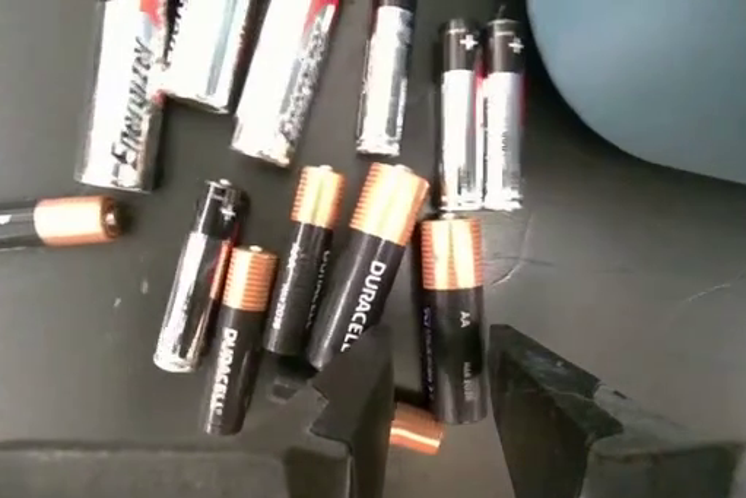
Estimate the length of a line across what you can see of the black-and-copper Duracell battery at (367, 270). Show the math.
Actual span ~ 1.3 cm
Edge pixels: (337, 258), (393, 280)
Apparent span = sqrt((393 - 337)**2 + (280 - 258)**2) = 60 px
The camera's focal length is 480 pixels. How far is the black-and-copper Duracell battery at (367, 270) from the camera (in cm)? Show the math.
Depth = focal length * actual span / apparent span = 480 * 1.3 / 60 = 10.4 cm
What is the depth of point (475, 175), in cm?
11.4
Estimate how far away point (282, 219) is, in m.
0.113
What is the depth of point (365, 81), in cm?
11.0
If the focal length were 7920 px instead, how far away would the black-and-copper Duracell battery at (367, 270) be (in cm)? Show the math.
Depth = focal length * actual span / apparent span = 7920 * 1.3 / 60 = 171.6 cm
